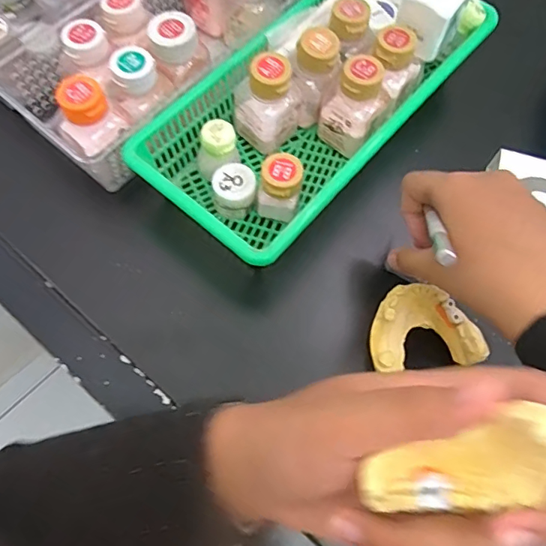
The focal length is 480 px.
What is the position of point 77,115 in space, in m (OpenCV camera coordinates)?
(-0.128, -0.103, 0.315)

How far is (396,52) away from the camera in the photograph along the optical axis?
13.67 inches

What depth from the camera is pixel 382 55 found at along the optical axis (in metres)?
0.351

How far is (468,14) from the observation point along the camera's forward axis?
1.244ft

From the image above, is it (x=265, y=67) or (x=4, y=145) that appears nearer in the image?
(x=265, y=67)

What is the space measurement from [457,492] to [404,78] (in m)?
0.312

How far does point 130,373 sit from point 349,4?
30.7cm

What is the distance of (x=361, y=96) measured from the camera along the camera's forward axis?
0.338m

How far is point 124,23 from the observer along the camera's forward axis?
359 mm

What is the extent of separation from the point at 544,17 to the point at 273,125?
0.374m

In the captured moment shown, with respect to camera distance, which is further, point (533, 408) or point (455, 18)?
point (455, 18)

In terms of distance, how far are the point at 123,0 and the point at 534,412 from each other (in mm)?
370

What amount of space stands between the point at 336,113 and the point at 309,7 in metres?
0.096

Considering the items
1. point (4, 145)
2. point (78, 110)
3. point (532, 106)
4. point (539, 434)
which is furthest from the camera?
point (532, 106)

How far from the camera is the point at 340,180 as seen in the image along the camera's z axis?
329 millimetres

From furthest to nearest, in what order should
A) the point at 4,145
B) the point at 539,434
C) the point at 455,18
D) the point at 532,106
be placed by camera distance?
the point at 532,106 → the point at 4,145 → the point at 455,18 → the point at 539,434

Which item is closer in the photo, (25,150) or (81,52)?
(81,52)

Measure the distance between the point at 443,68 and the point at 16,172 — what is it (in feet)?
1.387

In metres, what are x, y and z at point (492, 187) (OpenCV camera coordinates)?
(0.115, -0.045, 0.252)

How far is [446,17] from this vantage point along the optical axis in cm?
34.0

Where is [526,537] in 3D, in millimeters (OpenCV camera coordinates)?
(70, 73, 133)

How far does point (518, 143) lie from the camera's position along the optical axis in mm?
577

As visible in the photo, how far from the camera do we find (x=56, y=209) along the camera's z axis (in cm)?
52.8
